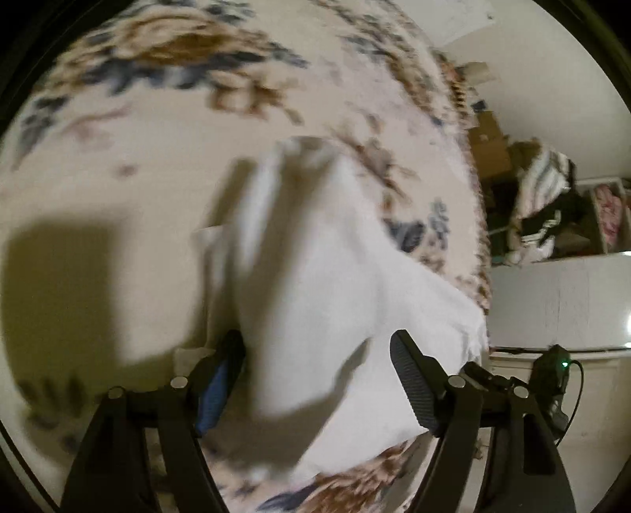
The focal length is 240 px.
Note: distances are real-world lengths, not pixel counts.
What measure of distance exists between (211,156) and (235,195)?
2.6 centimetres

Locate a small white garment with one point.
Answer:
(316,284)

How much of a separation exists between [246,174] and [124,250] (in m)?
0.075

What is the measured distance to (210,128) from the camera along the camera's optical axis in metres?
0.108

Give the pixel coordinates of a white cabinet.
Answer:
(560, 296)

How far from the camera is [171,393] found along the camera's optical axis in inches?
2.47

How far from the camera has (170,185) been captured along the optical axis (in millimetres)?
97

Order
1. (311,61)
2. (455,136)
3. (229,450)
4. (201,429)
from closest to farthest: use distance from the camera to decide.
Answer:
(201,429) → (229,450) → (311,61) → (455,136)

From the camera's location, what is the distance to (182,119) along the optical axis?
9.8 cm

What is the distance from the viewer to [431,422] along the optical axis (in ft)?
0.208

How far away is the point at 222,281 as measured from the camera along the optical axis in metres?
0.107

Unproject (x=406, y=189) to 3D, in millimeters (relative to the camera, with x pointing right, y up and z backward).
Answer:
(94, 78, -218)

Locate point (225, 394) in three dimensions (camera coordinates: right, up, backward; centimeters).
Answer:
(-3.5, -5.1, -8.3)

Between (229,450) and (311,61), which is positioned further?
(311,61)

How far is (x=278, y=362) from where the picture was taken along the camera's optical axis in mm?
99

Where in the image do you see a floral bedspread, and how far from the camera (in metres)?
(118, 221), 0.082 metres

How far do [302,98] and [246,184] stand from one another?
9.1cm

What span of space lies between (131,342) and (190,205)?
0.071 metres

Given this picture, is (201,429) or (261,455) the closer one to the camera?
(201,429)

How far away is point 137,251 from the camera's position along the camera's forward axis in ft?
0.286
